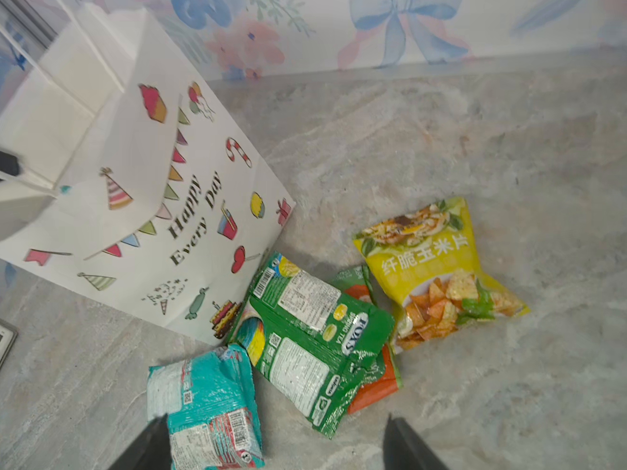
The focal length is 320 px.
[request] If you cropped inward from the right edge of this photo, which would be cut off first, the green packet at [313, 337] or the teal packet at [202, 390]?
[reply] the green packet
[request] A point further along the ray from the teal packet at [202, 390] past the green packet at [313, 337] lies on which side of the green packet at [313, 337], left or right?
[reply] right
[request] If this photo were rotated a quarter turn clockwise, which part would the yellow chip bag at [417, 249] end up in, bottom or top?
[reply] bottom
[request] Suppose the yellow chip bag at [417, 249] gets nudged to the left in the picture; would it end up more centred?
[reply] yes
